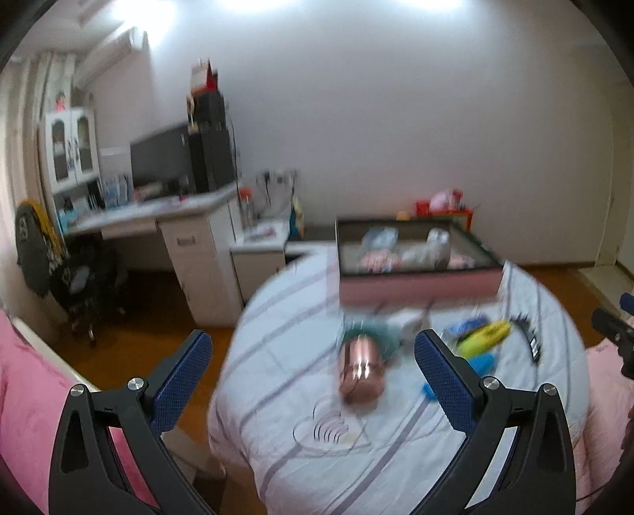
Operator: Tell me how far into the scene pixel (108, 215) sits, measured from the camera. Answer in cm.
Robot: 127 cm.
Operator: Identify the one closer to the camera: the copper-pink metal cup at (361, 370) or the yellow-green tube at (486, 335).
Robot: The copper-pink metal cup.
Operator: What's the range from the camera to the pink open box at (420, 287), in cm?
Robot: 33 cm.
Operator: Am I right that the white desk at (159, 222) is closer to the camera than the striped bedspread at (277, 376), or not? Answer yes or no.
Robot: No.
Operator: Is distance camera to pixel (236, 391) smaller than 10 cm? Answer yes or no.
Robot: No.
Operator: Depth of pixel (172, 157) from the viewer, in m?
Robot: 1.24 m.
